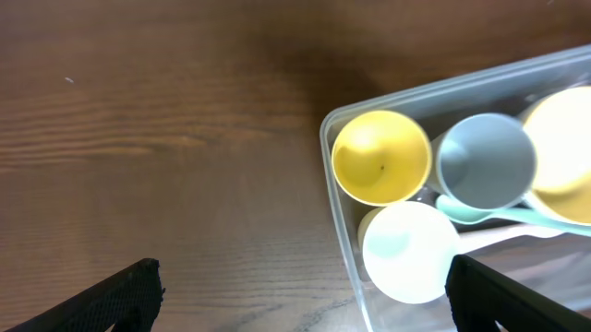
Considering only the image's vertical axis, the way the container at column 547, row 263 lies from the grey cup at column 483, row 171 is down.
The horizontal direction the container at column 547, row 263 must move in the image to reach the yellow cup at column 382, row 147 is left.
In this picture, the yellow cup at column 382, row 147 is positioned, with respect to the grey cup at column 483, row 171, to the left.
Vertical direction of the yellow cup at column 382, row 147 from the container at column 547, row 263 in the frame: up
